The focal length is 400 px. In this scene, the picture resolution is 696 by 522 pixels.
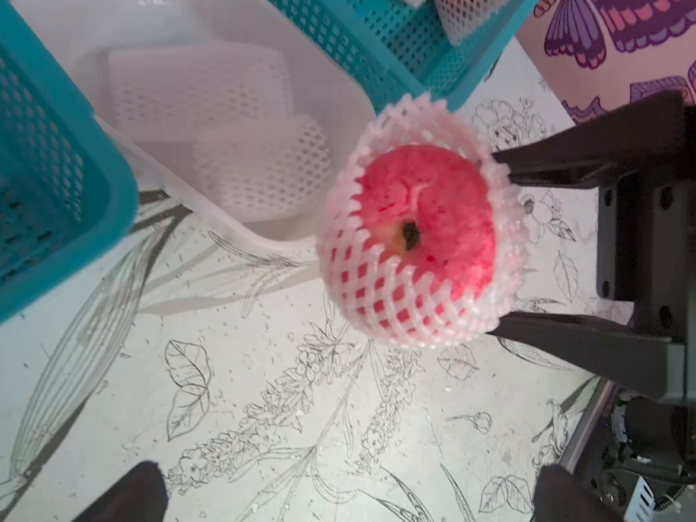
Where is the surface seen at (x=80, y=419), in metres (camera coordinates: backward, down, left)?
(-0.269, 0.099, 0.178)

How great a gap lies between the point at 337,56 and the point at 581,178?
246mm

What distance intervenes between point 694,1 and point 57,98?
2.040 feet

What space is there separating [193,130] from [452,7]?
0.326 m

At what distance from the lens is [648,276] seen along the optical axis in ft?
0.521

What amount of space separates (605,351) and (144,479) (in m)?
0.145

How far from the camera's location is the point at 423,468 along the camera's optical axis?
356mm

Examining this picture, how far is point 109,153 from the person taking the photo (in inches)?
8.43

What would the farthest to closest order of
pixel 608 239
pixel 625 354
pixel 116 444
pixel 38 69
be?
1. pixel 116 444
2. pixel 38 69
3. pixel 608 239
4. pixel 625 354

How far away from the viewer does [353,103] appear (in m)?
0.340

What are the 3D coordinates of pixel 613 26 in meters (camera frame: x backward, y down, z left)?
(-0.506, -0.282, -0.342)

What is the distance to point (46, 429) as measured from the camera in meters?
0.261

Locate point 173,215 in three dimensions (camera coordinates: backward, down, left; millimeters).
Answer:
(-321, -34, 139)

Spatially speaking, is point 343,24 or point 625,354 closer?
point 625,354

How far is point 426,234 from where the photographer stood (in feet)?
0.441

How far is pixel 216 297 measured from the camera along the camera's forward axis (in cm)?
32.0

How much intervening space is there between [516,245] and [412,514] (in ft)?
0.967

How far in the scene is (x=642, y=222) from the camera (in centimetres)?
16.5

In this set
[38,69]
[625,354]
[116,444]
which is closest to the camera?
[625,354]

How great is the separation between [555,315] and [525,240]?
0.116 ft

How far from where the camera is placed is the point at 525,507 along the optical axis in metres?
0.388

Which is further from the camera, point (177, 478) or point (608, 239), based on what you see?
point (177, 478)

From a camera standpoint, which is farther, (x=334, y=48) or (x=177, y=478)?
(x=334, y=48)
